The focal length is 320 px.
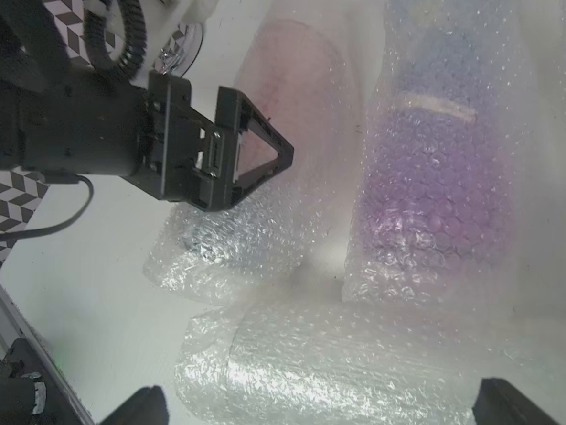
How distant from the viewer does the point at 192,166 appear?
18.9cm

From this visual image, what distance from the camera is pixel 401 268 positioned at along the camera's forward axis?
0.663 ft

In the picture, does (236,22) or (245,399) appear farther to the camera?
(236,22)

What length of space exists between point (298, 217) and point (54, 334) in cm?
36.5

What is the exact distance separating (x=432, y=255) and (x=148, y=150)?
18.0cm

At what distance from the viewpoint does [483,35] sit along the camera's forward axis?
22.7 cm

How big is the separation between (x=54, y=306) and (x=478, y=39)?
546 mm

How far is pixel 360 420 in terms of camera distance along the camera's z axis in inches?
7.00

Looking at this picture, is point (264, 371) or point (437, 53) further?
point (437, 53)

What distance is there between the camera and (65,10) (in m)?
0.536

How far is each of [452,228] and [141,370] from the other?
0.334m

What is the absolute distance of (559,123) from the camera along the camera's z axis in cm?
24.6

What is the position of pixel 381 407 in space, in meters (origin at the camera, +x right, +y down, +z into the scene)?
(0.054, 0.100, 0.174)

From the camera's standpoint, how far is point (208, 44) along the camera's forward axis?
491mm

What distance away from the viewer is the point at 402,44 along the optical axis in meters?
0.255

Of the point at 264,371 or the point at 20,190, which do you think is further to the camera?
the point at 20,190

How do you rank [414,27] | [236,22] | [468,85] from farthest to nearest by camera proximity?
[236,22]
[414,27]
[468,85]

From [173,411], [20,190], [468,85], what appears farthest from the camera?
[20,190]

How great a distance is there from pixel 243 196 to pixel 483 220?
149 mm

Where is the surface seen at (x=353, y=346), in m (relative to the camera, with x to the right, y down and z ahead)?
(0.042, 0.075, 0.192)

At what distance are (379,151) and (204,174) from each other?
0.126m

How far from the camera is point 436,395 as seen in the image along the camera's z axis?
6.59 inches

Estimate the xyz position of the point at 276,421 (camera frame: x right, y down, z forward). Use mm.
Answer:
(-4, 123, 201)
